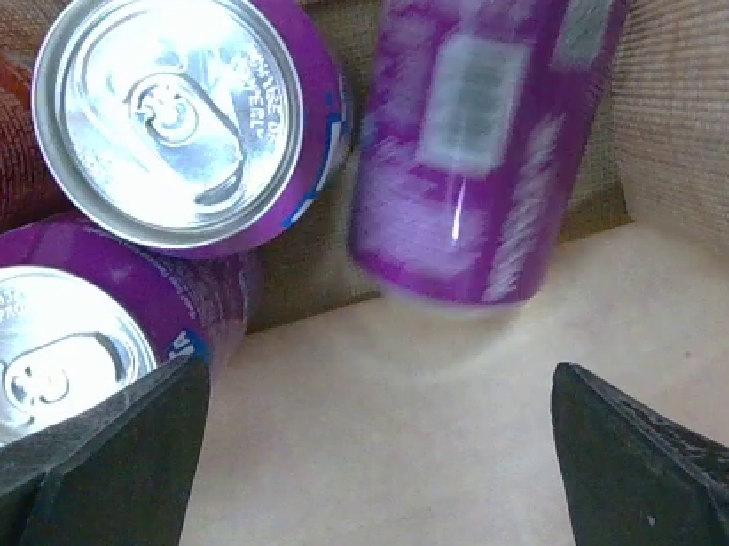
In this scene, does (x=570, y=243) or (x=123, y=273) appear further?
(x=570, y=243)

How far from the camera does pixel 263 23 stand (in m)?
0.14

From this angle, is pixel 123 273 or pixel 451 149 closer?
pixel 123 273

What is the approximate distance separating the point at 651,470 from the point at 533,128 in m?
0.12

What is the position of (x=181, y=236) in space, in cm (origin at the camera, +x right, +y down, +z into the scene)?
(-3.8, -0.8, 14.6)

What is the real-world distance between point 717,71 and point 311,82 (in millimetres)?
91

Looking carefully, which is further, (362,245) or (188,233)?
(362,245)

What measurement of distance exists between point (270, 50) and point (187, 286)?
2.40 inches

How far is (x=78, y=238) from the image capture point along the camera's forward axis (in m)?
0.15

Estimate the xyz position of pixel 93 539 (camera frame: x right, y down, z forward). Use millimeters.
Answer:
(-34, 33, 87)

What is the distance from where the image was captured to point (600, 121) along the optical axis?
0.777 feet

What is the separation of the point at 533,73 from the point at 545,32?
1.0cm

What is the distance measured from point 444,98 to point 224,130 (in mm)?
71

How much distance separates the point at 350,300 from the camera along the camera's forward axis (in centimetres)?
26.3

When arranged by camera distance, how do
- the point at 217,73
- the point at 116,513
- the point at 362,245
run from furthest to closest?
the point at 362,245 > the point at 217,73 > the point at 116,513

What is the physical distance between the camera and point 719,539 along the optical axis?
0.225ft

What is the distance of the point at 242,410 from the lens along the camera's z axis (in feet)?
0.79

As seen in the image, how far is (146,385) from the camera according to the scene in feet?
0.38

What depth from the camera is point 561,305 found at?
0.740 feet

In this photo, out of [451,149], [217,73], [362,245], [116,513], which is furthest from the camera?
[362,245]

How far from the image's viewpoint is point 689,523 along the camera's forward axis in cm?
7.5

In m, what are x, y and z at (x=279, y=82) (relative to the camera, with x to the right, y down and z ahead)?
(-0.017, -0.037, 0.137)

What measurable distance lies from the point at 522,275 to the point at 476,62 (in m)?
0.06
